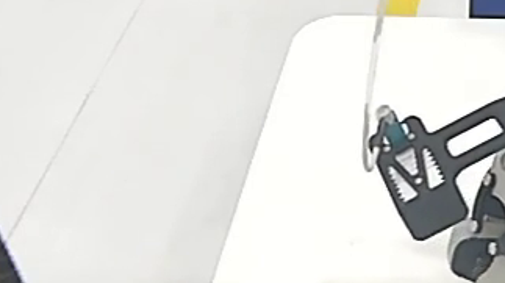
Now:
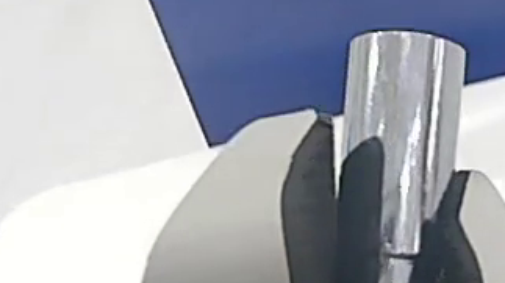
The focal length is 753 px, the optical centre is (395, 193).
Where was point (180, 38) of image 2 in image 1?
out of view
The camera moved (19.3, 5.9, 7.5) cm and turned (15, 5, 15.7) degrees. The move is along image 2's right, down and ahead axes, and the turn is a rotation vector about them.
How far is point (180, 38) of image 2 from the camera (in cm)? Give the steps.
In image 1: out of view, so can't triangulate
Depth ≈ 77.3 cm
